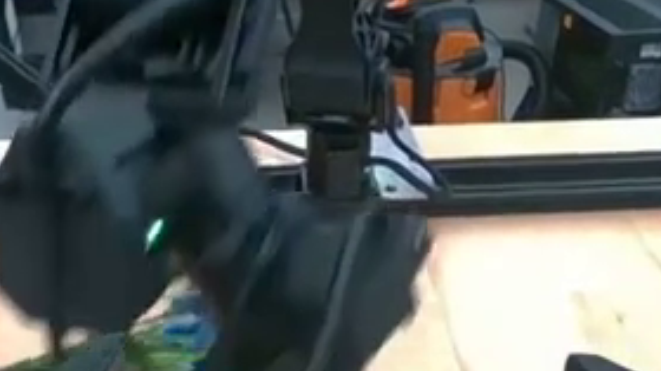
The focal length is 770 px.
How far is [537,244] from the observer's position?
64.1 centimetres

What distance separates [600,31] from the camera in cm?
220.7

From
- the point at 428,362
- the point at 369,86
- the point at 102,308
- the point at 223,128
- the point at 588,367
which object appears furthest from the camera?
the point at 369,86

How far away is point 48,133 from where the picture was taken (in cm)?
23.7

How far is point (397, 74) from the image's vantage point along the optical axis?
2.170 m

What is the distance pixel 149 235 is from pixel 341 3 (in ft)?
1.090

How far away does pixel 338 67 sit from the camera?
1.869 ft

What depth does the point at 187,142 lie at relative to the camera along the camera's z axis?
280 mm

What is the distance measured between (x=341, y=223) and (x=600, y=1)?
233.3 centimetres

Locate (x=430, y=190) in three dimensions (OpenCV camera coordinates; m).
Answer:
(0.086, 0.005, 0.675)

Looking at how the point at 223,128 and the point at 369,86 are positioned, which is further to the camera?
the point at 369,86

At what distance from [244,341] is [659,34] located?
2.112m

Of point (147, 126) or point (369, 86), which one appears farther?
point (369, 86)

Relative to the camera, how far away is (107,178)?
23.7cm

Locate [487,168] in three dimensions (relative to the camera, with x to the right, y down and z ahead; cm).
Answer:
(14.2, -1.4, 71.4)

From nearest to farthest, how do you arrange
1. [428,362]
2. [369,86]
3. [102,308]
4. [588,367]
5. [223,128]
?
[588,367] < [102,308] < [223,128] < [428,362] < [369,86]

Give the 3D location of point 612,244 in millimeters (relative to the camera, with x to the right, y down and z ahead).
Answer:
(231, 50, 642)

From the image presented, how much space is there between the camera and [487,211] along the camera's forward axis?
67.6 centimetres

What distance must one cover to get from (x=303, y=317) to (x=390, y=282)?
0.037m

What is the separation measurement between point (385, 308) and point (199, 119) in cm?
10.3

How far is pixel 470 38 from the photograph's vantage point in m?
2.195

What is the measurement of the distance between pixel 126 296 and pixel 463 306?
36.8 cm

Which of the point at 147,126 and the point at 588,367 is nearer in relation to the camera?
the point at 588,367
